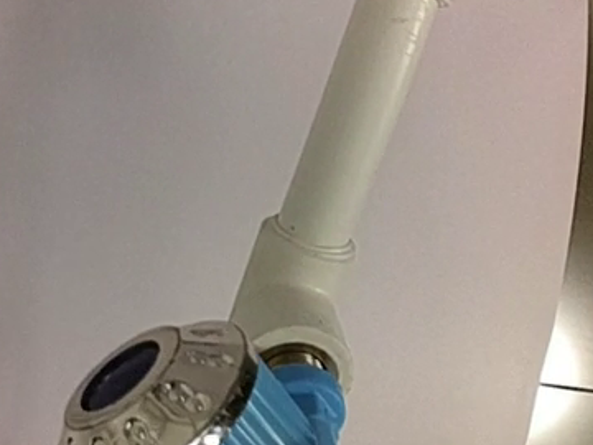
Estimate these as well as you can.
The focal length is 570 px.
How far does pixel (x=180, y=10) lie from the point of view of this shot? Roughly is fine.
59 cm.
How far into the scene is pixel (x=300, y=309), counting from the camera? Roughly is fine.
17 cm.
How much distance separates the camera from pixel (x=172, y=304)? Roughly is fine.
57 cm.
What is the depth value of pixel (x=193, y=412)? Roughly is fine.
7 cm.
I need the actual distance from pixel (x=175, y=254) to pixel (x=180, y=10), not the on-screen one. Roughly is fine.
27 cm.
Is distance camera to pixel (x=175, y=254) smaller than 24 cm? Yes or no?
No.
